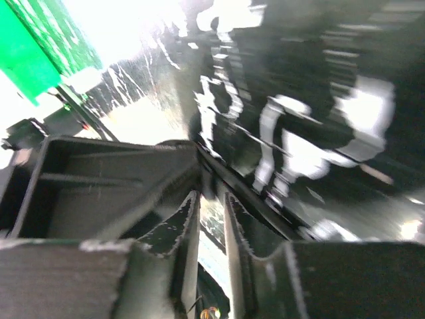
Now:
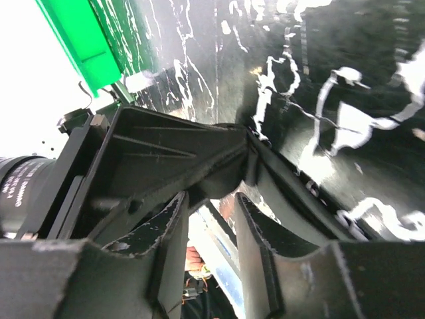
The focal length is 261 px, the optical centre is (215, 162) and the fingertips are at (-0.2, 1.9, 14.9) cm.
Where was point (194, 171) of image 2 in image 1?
[141, 203]
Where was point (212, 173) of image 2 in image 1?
[163, 200]
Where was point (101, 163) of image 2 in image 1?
[30, 211]
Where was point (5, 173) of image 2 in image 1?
out of view
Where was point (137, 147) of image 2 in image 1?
[72, 184]
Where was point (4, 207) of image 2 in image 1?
out of view
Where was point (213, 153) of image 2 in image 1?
[161, 179]
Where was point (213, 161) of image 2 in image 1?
[162, 188]
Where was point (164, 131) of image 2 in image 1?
[104, 158]
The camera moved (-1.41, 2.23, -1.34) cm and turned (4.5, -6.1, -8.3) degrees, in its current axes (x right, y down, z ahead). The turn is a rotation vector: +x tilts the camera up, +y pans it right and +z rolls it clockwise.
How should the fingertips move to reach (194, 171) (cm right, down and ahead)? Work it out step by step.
Match in image 1: (141, 203)
Lens distortion: small
Corrected for the turn = (141, 203) rotated by (-4.5, 6.1, 8.3) degrees = (163, 214)
Shift in y = 214 - 171 = 43 px
Pixels from centre = 214 - 162 = 52 px
Depth = (focal length · move down - pixels from centre · move ahead) / shift = (261 · 2.23 - 52 · (-1.34)) / 43 = (582.03 - (-69.68)) / 43 = 651.71 / 43 = 15.2 cm
Right of the camera = (x - centre x) · depth / focal length = (194 - 215) · 15.2 / 261 = -1.2 cm
Down from the camera = (y - centre y) · depth / focal length = (171 - 162) · 15.2 / 261 = 0.5 cm
Offset = (right, down, depth) - fingertips = (-1.2, 0.5, 15.2) - (-0.2, 1.9, 14.9) = (-1.0, -1.4, 0.3) cm
Between the fingers? maybe
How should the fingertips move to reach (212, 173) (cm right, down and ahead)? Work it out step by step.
Match in image 1: (163, 200)
Lens distortion: small
Corrected for the turn = (163, 200) rotated by (-4.5, 6.1, 8.3) degrees = (184, 214)
Shift in y = 214 - 173 = 41 px
Pixels from centre = 214 - 162 = 52 px
Depth = (focal length · move down - pixels from centre · move ahead) / shift = (261 · 2.23 - 52 · (-1.34)) / 41 = (582.03 - (-69.68)) / 41 = 651.71 / 41 = 15.9 cm
Right of the camera = (x - centre x) · depth / focal length = (212 - 215) · 15.9 / 261 = -0.2 cm
Down from the camera = (y - centre y) · depth / focal length = (173 - 162) · 15.9 / 261 = 0.7 cm
Offset = (right, down, depth) - fingertips = (-0.2, 0.7, 15.9) - (-0.2, 1.9, 14.9) = (0.0, -1.2, 1.0) cm
Between the fingers? no
